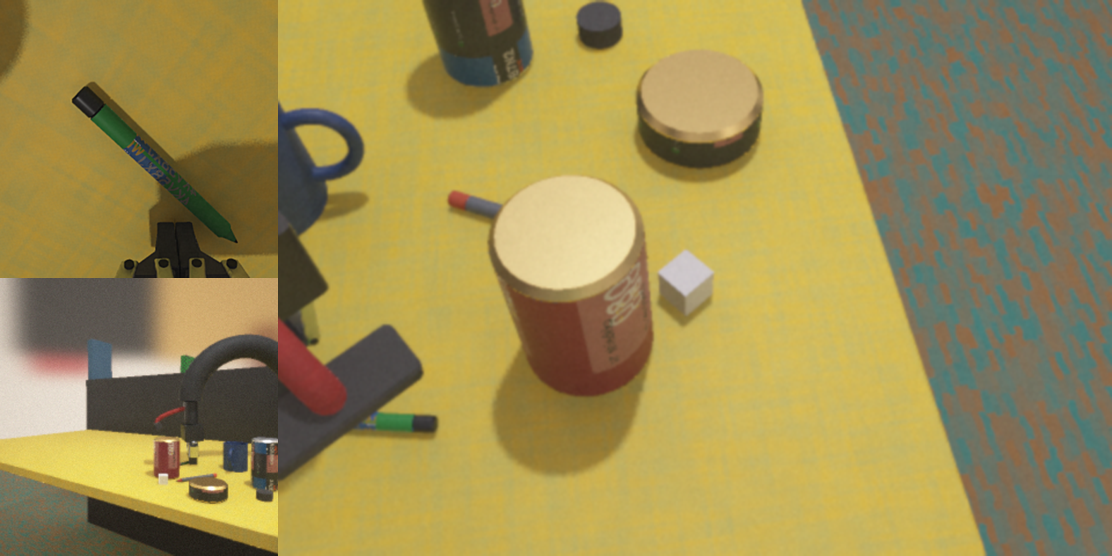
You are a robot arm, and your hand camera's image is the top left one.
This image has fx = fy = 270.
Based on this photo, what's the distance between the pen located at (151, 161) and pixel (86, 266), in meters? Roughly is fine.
approximately 0.09 m
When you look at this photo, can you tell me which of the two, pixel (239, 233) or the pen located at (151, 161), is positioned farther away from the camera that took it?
pixel (239, 233)
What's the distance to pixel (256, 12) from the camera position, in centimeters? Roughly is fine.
approximately 11 cm
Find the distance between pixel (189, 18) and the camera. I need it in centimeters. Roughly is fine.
approximately 11 cm
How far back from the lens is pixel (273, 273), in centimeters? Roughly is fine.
approximately 17 cm
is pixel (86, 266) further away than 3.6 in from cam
yes
